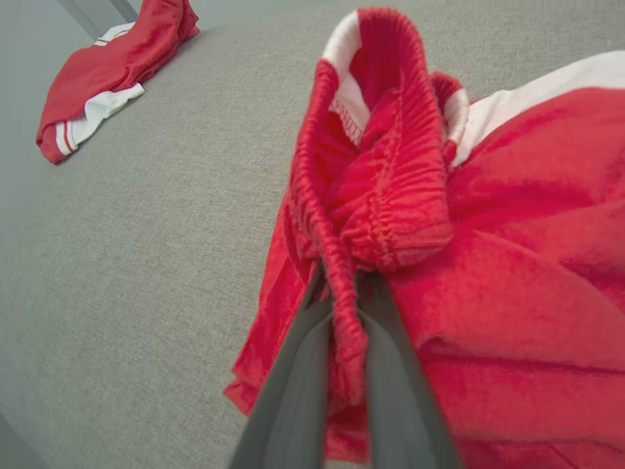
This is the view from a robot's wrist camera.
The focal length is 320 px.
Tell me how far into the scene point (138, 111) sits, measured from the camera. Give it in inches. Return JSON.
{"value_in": 13.2}
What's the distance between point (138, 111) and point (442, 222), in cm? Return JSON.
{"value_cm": 34.8}
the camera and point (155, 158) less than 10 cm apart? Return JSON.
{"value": false}
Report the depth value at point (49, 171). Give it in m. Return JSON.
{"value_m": 0.362}
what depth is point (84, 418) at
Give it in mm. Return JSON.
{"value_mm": 185}
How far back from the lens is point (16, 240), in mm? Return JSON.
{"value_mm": 315}
